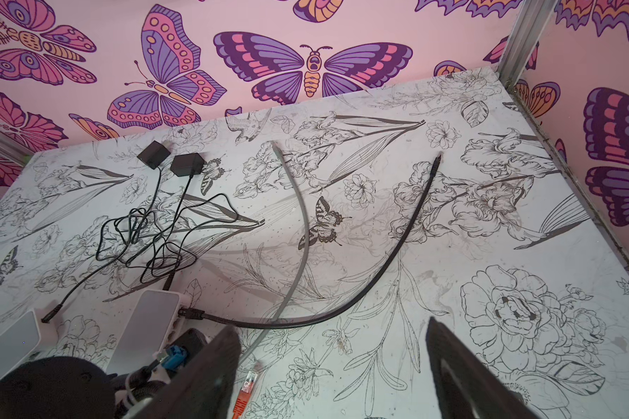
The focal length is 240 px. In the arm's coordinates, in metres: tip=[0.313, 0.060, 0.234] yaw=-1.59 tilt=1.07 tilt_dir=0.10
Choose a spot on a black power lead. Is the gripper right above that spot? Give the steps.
Black power lead: at (189, 312)
Spot straight below the gripper: (368, 360)
Error right in the picture ≈ -0.238 m
Error up in the picture ≈ 0.055 m
Picture right, in the arm's axes = (cos(yaw), sin(yaw)) = (cos(-1.59), sin(-1.59)) = (-0.019, -1.000)
Picture up, in the arm's axes = (-sin(yaw), cos(yaw)) = (1.000, -0.019)
Move = error right * picture right + error up * picture up = -0.238 * (-0.019, -1.000) + 0.055 * (1.000, -0.019) = (0.060, 0.237) m
Goal = tip + move = (0.313, 0.060) + (0.060, 0.237) = (0.373, 0.297) m
Length of the move = sqrt(0.060^2 + 0.237^2) = 0.244 m
Lined up (within 0.02 m)? 0.244 >= 0.02, so no
